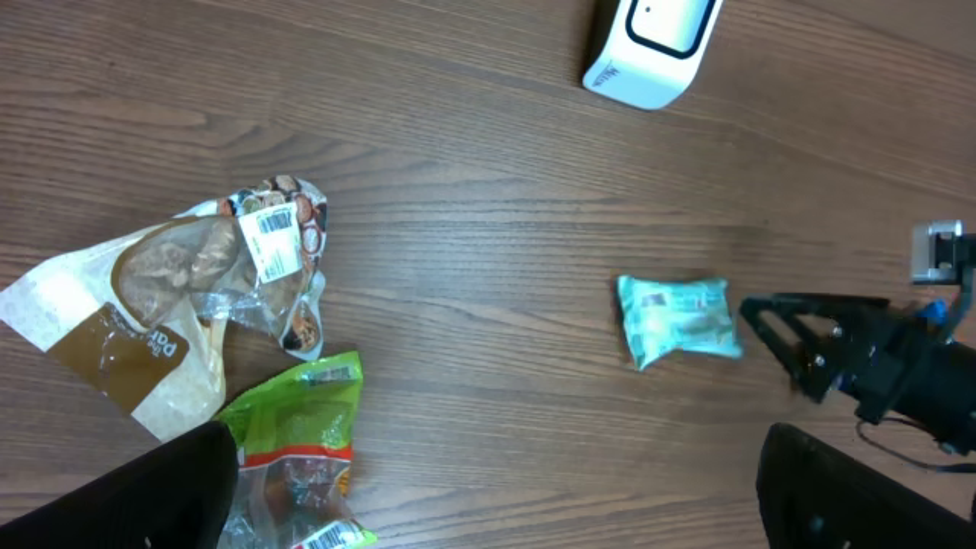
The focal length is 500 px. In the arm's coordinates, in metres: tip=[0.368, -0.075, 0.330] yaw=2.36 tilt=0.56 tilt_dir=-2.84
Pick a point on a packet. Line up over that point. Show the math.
Packet: at (676, 313)
Where the gripper would land: (377, 329)
Offset right in the image: about 0.282 m
Offset up in the image: about 0.012 m
Image right, in the arm's axes = (cos(yaw), sin(yaw)) = (cos(2.36), sin(2.36)) = (-0.710, 0.704)
Image up, in the arm's axes = (-sin(yaw), cos(yaw)) = (-0.704, -0.710)
Move = offset right * image right + offset up * image up = 0.282 * (-0.710, 0.704) + 0.012 * (-0.704, -0.710) = (-0.209, 0.190) m
Goal = tip + move = (0.368, -0.075) + (-0.209, 0.190) = (0.159, 0.115) m
Distance to move = sqrt((-0.209)^2 + 0.190^2) = 0.282 m
Lined up to begin with (within 0.02 m)? 0.282 >= 0.02, so no
